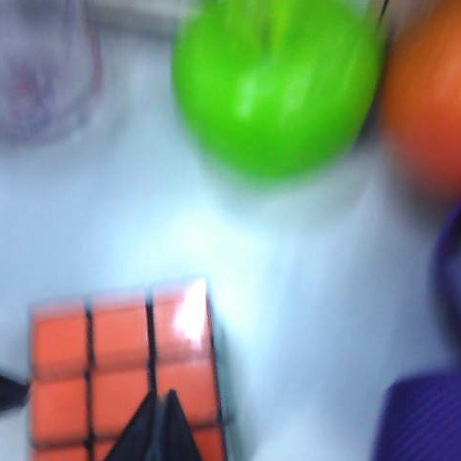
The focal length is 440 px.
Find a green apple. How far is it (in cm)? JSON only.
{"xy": [277, 73], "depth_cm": 15.3}
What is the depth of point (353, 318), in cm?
18.6
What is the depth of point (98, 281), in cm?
20.7
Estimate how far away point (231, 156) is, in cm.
17.5
